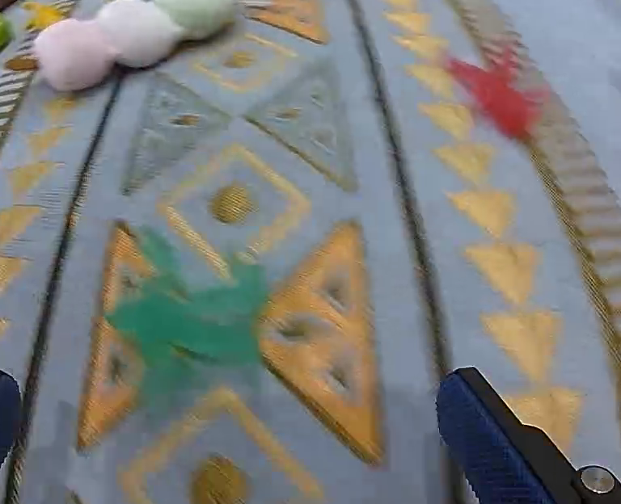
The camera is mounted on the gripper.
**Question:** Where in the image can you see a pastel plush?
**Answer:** (136, 30)

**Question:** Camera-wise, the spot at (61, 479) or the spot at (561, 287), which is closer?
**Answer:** spot at (61, 479)

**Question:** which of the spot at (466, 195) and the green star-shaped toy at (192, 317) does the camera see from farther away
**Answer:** spot at (466, 195)

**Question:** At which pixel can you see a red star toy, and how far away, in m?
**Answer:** (500, 94), 0.209 m

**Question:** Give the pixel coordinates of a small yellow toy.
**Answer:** (44, 14)

